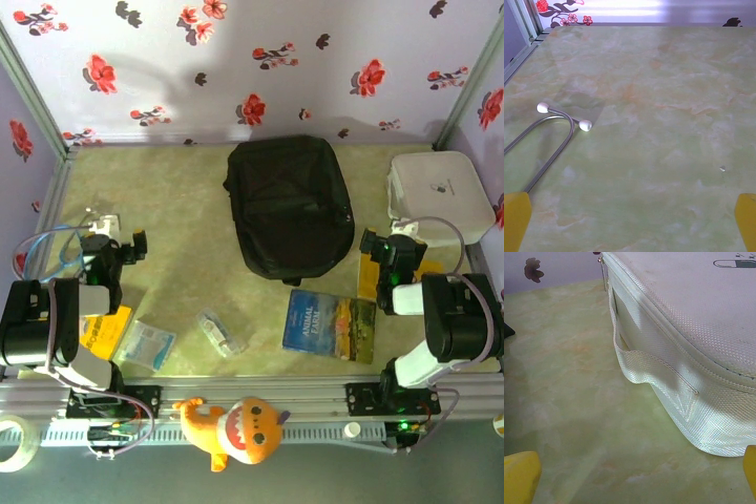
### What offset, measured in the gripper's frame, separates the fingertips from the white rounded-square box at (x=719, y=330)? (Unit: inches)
2 inches to the right / 2 inches up / 2 inches forward

